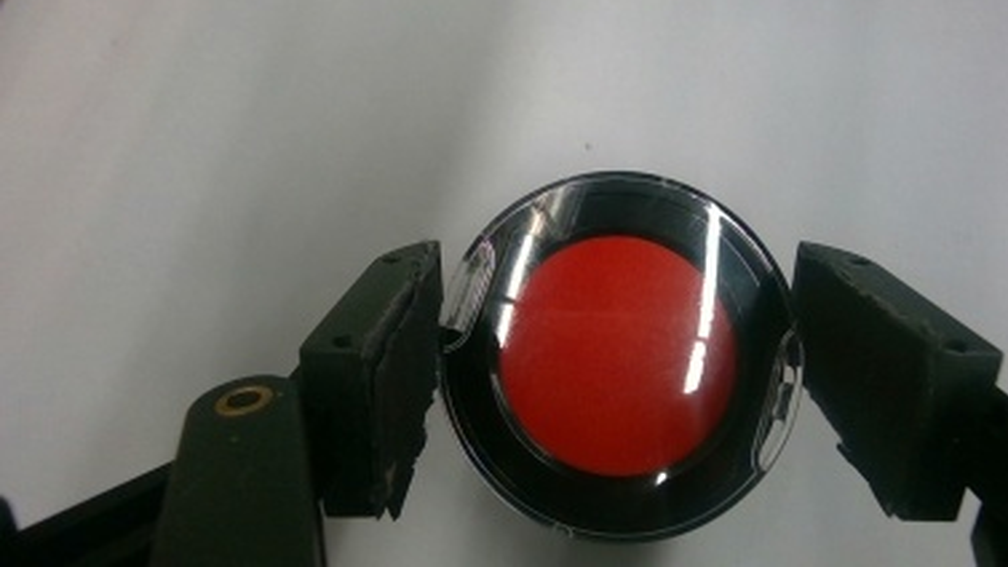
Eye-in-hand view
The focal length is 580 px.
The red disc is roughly 3.6 cm across.
